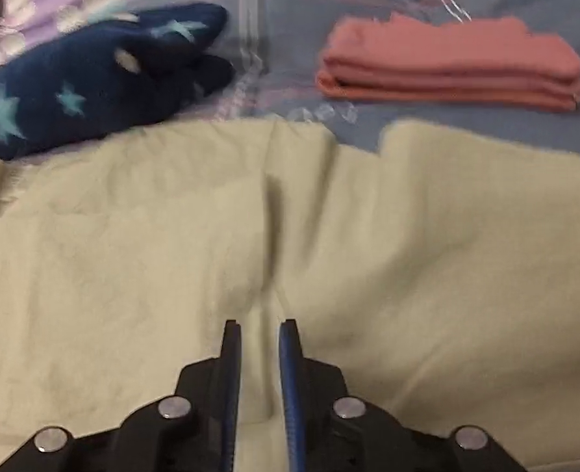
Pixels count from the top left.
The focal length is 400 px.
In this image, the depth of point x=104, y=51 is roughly 23.1 centimeters.
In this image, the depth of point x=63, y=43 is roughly 24.5 centimeters.
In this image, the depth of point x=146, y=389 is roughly 13.8 centimeters.
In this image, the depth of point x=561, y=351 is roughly 11.6 centimeters.
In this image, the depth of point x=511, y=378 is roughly 11.6 centimeters.
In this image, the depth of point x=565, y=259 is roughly 13.7 centimeters.
